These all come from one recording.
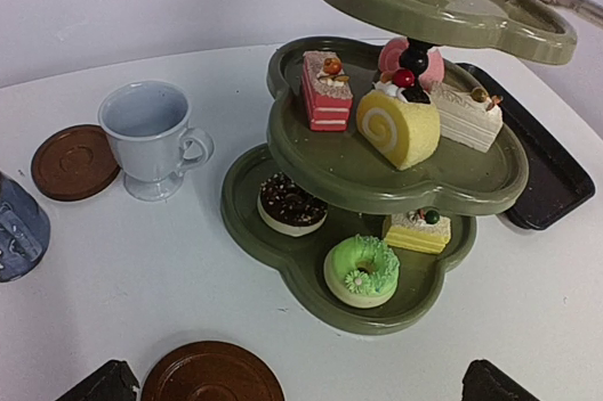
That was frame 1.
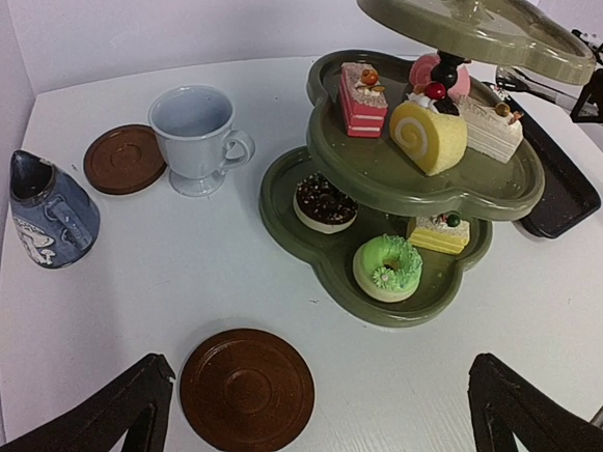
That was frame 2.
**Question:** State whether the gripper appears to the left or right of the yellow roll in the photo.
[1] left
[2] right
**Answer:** [1] left

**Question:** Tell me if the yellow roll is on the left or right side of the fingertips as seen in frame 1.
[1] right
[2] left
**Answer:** [1] right

